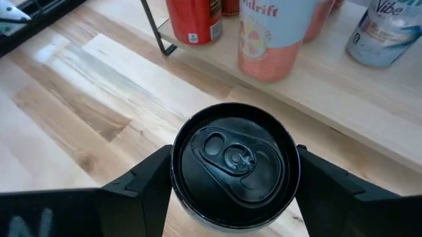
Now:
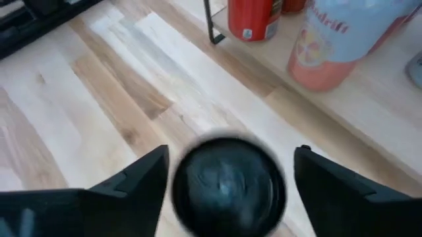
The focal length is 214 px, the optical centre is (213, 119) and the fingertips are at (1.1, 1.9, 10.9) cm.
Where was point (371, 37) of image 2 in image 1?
[303, 17]
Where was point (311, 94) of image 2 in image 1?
[266, 86]
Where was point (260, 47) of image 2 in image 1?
[210, 50]
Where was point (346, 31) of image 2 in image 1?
[277, 13]
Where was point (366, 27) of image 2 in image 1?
[293, 7]
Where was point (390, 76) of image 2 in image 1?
[334, 58]
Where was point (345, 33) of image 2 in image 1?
[276, 16]
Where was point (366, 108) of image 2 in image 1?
[319, 90]
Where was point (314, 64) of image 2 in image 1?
[259, 53]
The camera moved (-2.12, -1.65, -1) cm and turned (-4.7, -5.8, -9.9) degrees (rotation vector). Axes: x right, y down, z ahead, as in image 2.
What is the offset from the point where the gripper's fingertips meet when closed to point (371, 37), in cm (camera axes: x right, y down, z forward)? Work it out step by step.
Match in image 1: (303, 17)
Lens distortion: small
Without the rotation = (303, 17) rotated by (4.7, 5.8, 9.9) degrees = (354, 9)
Shift in y = 9 - 37 = -28 px
Pixels from centre = 9 - 119 = -110 px
Depth = (focal length * move down - pixels from centre * move ahead) / shift = (214 * (-1.65) - (-110) * (-1)) / (-28) = (-353.1 - 110) / (-28) = -463.1 / (-28) = 16.5 cm
Right of the camera = (x - centre x) * depth / focal length = (371 - 213) * 16.5 / 214 = 12.2 cm
Down from the camera = (y - centre y) * depth / focal length = (37 - 119) * 16.5 / 214 = -6.3 cm
Offset = (right, down, depth) - fingertips = (12.2, -6.3, 16.5) - (1.1, 1.9, 10.9) = (11.1, -8.2, 5.6) cm
Between the fingers? no
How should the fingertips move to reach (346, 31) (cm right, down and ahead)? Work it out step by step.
Match in image 1: (277, 13)
Lens distortion: small
Without the rotation = (277, 13) rotated by (4.7, 5.8, 9.9) degrees = (326, 1)
Shift in y = 1 - 31 = -30 px
Pixels from centre = 1 - 119 = -118 px
Depth = (focal length * move down - pixels from centre * move ahead) / shift = (214 * (-1.65) - (-118) * (-1)) / (-30) = (-353.1 - 118) / (-30) = -471.1 / (-30) = 15.7 cm
Right of the camera ~ 9.9 cm
Down from the camera ~ -6.6 cm
Offset = (right, down, depth) - fingertips = (9.9, -6.6, 15.7) - (1.1, 1.9, 10.9) = (8.8, -8.5, 4.8) cm
Between the fingers? no
